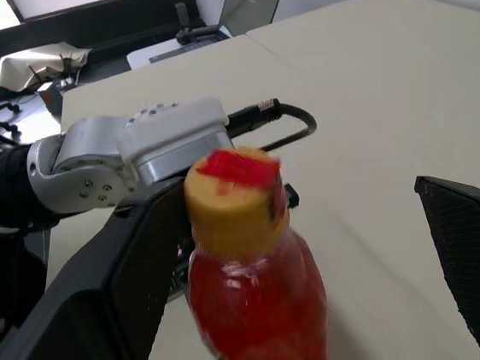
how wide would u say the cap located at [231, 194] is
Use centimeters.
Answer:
Maybe 2.8 cm.
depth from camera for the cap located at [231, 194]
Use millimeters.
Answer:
The cap located at [231, 194] sits about 90 mm away.
